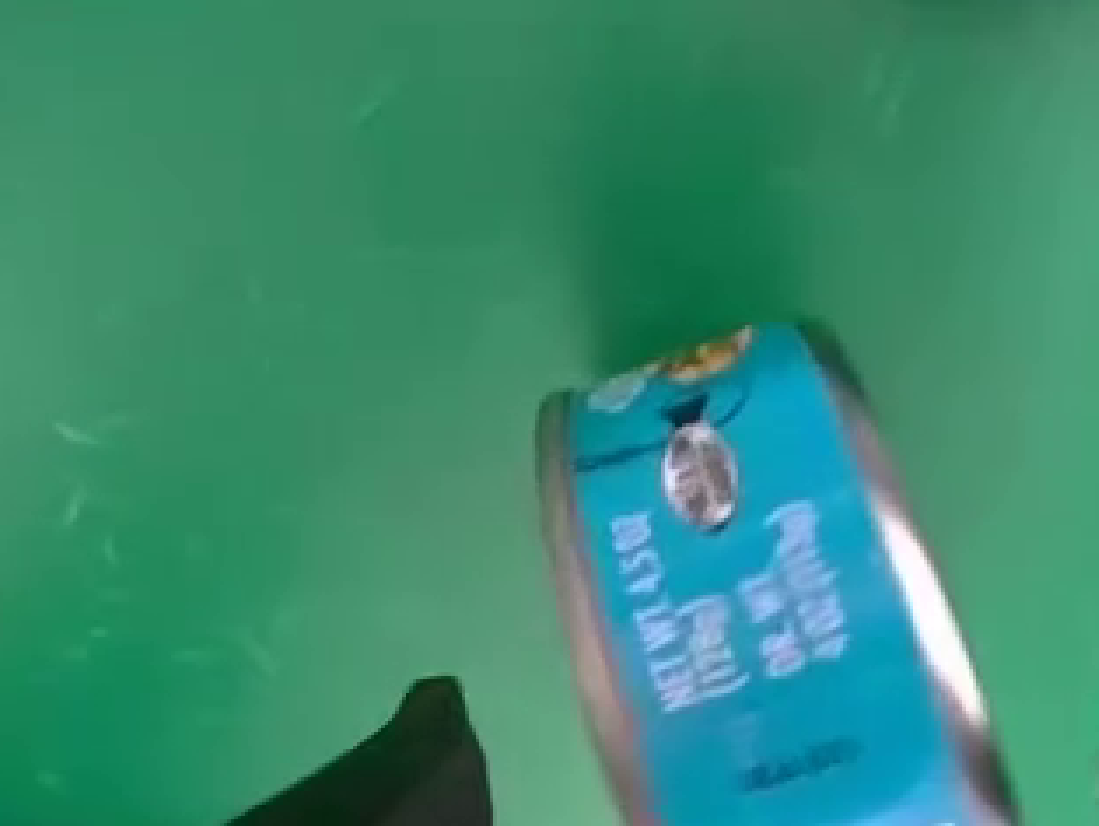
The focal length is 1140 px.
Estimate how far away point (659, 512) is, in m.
0.108
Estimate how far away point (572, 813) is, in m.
0.195
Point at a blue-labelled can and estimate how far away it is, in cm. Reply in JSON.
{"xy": [775, 733], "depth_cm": 10.0}
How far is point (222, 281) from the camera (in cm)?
15.3
